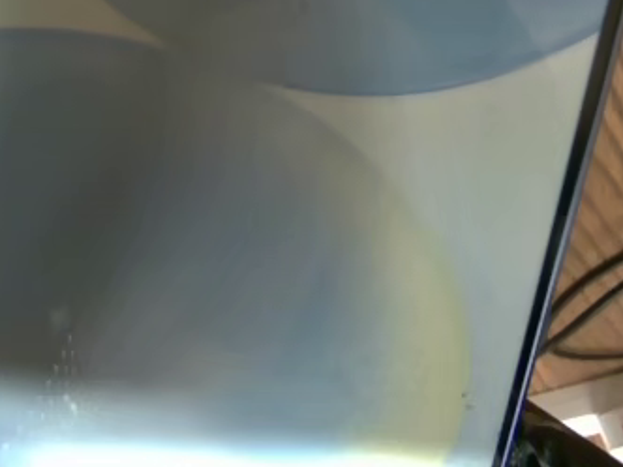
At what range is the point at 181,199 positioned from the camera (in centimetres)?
6.3

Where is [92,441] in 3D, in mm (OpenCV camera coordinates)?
(-29, 27, 79)

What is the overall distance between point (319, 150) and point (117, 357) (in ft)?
0.116

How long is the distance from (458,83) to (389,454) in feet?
0.165

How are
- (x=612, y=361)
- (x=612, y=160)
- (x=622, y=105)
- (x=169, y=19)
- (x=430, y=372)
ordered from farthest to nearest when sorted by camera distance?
(x=612, y=361) > (x=612, y=160) > (x=622, y=105) > (x=430, y=372) > (x=169, y=19)

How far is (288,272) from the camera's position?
2.71 inches

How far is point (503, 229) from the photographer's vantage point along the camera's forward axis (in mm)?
68

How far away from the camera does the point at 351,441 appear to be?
0.082 metres

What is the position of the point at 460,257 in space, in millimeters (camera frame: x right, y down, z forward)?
(16, 3, 70)

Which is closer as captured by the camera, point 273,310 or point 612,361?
point 273,310

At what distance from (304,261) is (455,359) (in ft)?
0.076

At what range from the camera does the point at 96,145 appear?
5.9 centimetres

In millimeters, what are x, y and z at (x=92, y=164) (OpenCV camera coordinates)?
(-22, -7, 60)

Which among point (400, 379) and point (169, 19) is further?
point (400, 379)

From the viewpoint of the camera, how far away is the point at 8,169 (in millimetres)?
60

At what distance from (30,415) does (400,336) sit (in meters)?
0.048

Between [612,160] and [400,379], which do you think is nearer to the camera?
[400,379]

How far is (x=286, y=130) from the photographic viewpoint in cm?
6.1

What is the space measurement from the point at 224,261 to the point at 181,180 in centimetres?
1.1

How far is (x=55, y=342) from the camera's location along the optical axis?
71 mm

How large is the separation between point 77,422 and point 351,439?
36 millimetres

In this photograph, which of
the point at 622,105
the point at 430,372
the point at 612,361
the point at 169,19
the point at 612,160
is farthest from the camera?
the point at 612,361

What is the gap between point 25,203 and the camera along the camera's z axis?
0.062m
